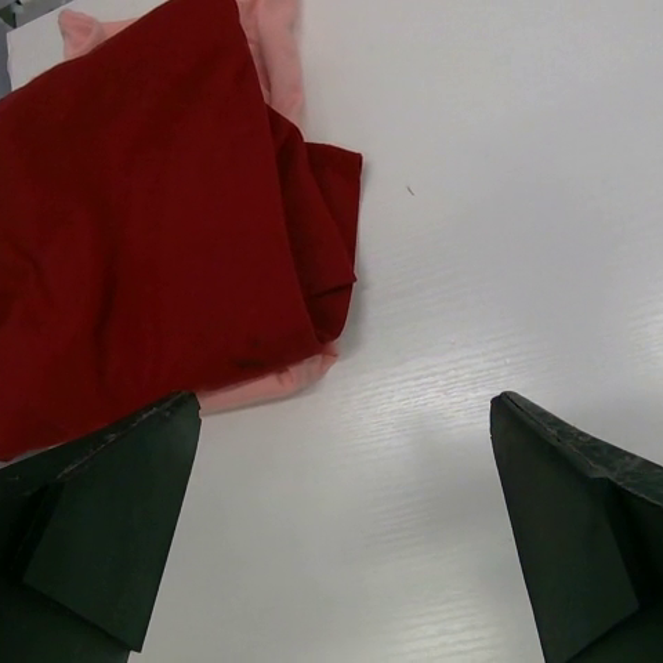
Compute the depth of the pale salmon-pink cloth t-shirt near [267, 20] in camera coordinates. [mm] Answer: About 334 millimeters.
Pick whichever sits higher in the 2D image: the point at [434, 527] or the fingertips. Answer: The fingertips.
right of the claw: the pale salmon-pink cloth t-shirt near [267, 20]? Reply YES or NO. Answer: NO.
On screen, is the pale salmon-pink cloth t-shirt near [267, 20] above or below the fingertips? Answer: Above.
